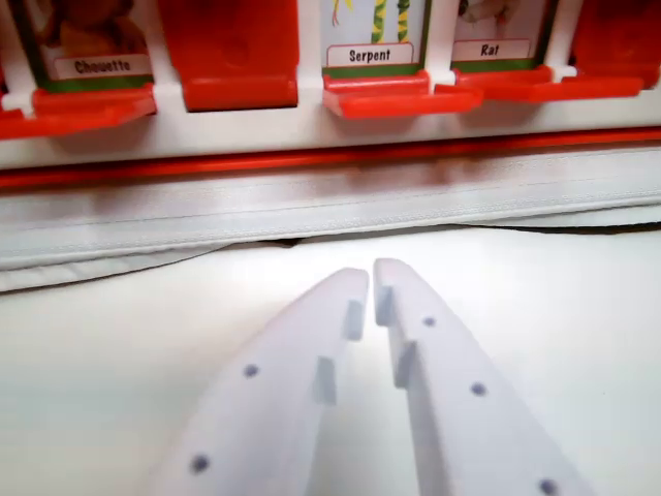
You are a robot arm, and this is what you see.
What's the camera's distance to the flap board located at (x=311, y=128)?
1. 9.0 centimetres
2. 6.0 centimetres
1.

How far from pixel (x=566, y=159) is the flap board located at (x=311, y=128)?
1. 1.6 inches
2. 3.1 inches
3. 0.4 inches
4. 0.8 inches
2.

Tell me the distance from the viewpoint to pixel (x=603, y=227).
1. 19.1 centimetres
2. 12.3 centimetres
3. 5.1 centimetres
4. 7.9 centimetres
2.

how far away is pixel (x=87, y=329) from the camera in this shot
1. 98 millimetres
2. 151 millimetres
1.

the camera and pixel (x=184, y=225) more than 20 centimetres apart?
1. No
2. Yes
1.

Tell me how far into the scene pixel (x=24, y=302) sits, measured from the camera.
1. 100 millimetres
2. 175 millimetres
1.

